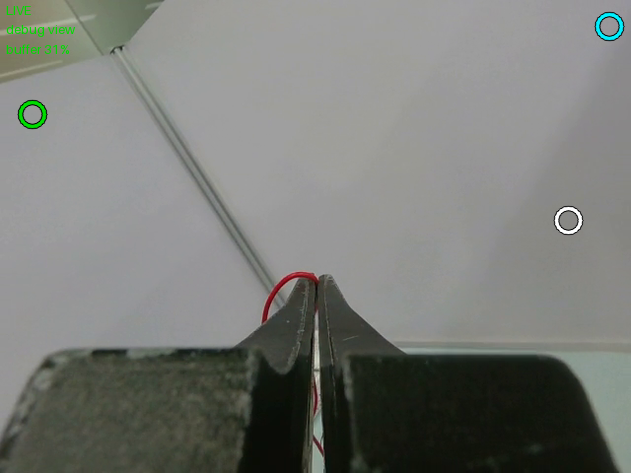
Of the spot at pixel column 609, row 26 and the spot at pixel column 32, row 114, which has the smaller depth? Going with the spot at pixel column 609, row 26.
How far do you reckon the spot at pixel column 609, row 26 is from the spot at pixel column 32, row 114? That's roughly 38.3in.
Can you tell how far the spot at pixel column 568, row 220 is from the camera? Maybe 24.9in.
